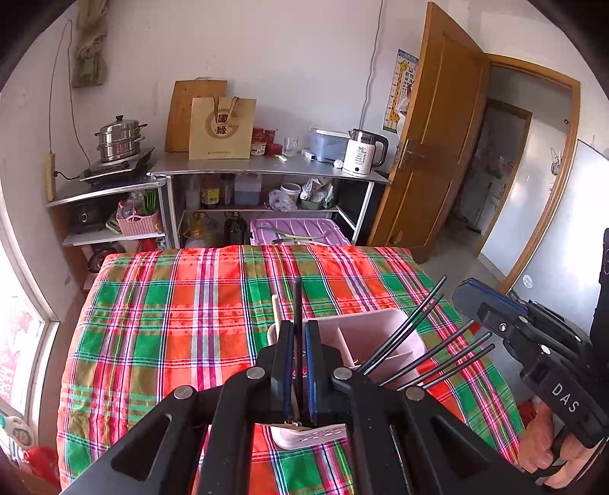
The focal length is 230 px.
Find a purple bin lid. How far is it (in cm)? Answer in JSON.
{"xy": [297, 232], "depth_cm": 133.6}
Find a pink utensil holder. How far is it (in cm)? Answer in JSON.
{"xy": [375, 336], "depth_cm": 24.8}
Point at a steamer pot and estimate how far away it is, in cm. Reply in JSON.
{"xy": [120, 139], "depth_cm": 73.0}
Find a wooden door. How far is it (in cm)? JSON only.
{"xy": [437, 133], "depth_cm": 106.9}
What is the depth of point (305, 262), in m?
0.50
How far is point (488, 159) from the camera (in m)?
2.44
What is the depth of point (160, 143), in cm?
106.1
